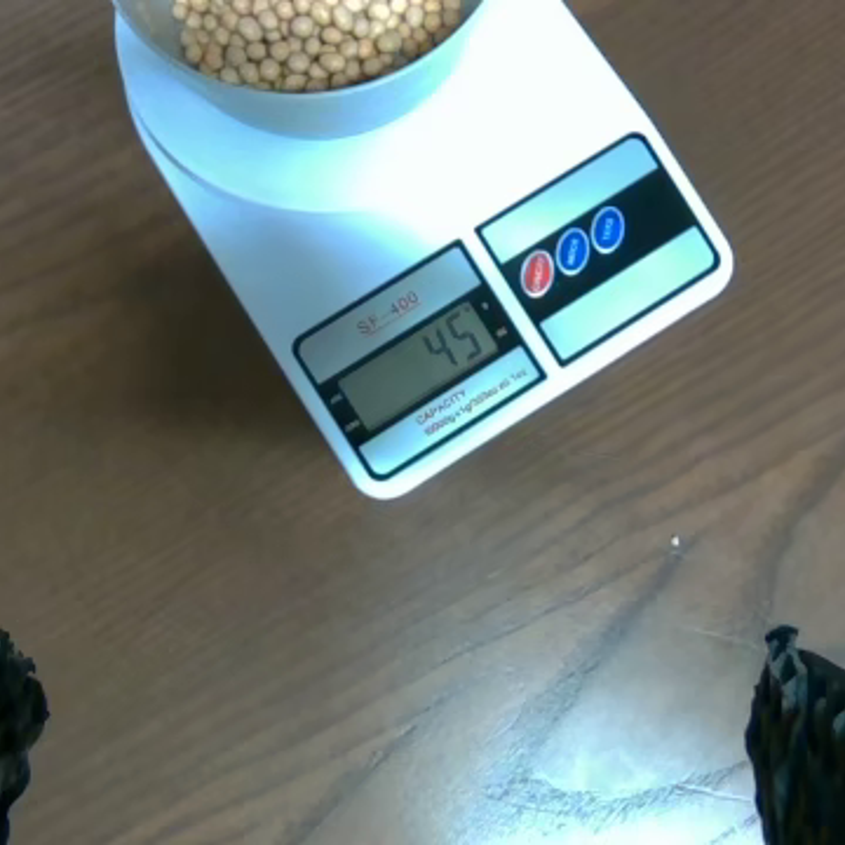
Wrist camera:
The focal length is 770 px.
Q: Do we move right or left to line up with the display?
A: right
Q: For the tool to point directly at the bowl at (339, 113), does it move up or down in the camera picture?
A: up
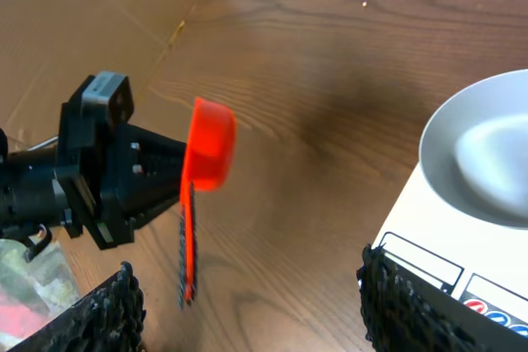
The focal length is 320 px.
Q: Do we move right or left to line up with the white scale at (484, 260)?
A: right
